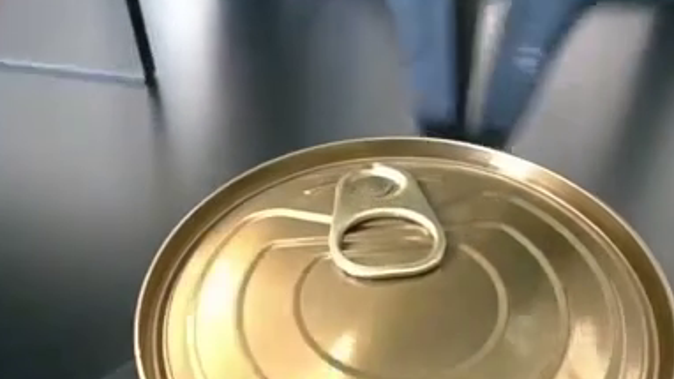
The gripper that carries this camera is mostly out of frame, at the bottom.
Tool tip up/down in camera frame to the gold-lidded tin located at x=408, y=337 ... up
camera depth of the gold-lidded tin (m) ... 0.089
